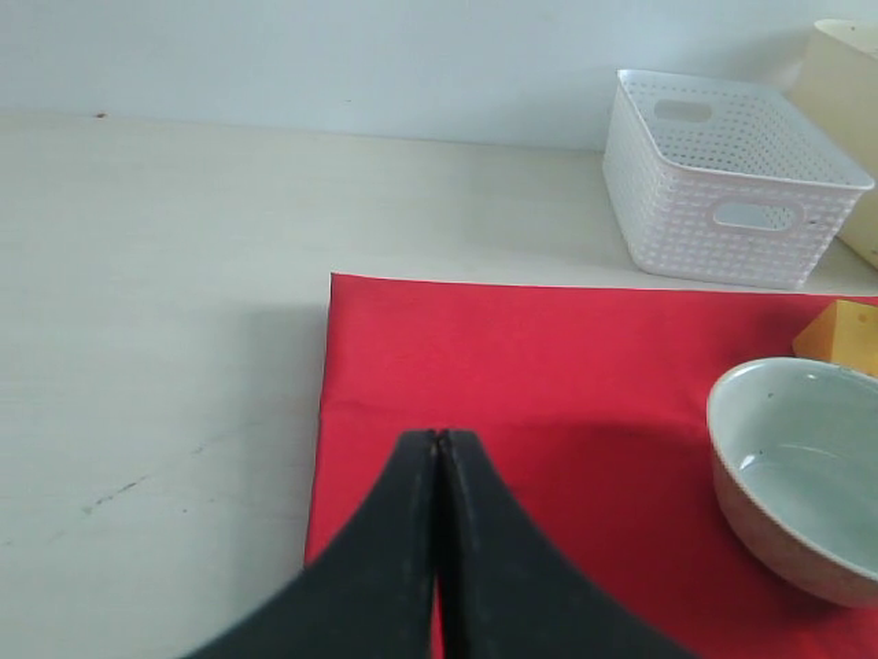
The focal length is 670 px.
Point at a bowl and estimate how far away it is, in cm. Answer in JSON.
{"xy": [803, 474], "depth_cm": 32.8}
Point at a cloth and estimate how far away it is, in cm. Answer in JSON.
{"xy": [549, 357], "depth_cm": 38.5}
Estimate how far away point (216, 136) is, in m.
0.632
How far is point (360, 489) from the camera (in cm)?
30.5
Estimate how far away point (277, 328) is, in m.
0.414
